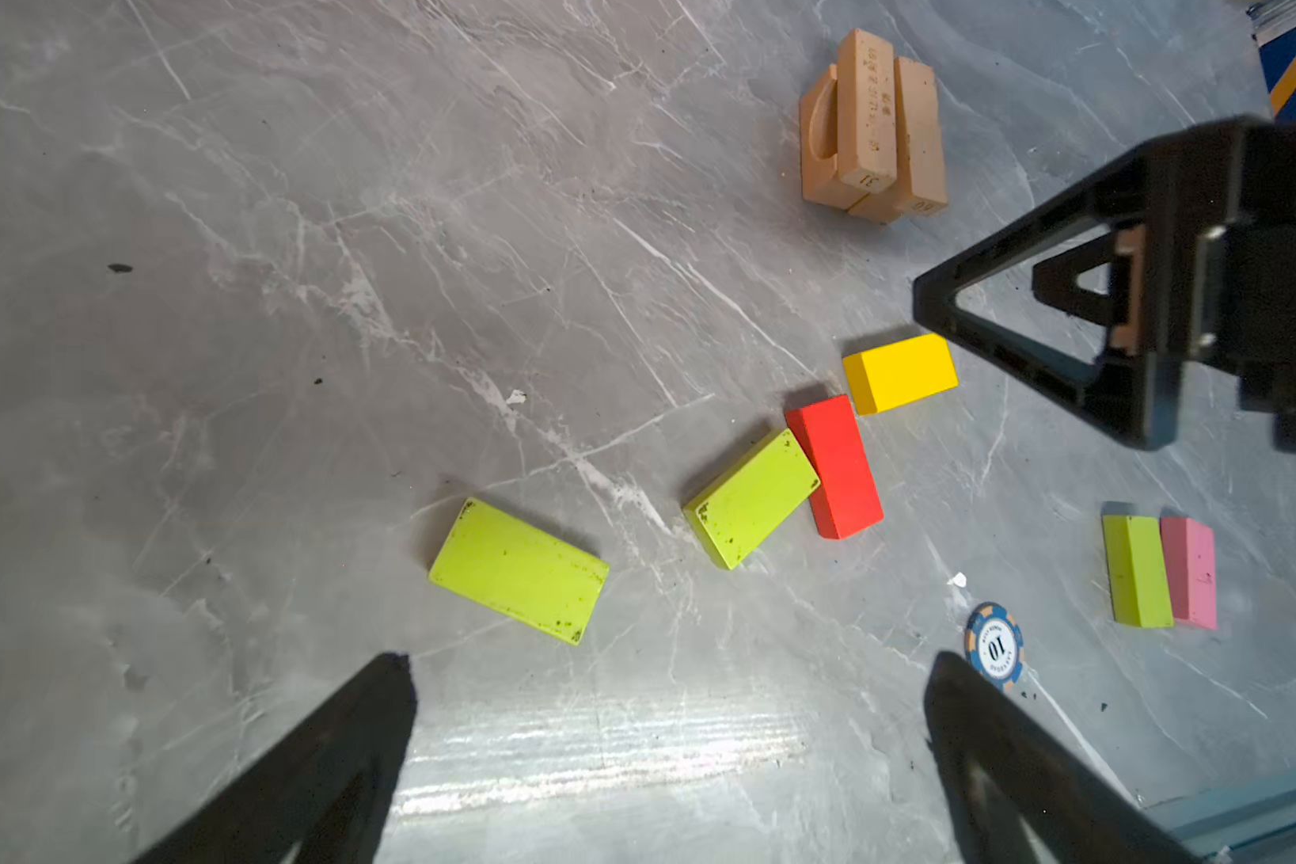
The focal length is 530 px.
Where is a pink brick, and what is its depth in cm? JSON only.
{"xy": [1187, 535], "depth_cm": 34.0}
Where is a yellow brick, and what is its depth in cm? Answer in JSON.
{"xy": [897, 374], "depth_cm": 27.8}
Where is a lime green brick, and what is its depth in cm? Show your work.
Pixel: (501, 561)
Endpoints: (447, 537), (594, 606)
Span in pixels = √((594 − 447)² + (606 − 537)²) = 162 px
True span ≈ 5.9 cm
Depth = focal length × true span / span in pixels = 530 × 5.9 / 162 = 19.3 cm
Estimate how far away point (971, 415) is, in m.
0.313
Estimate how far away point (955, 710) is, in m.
0.087
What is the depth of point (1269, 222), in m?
0.114
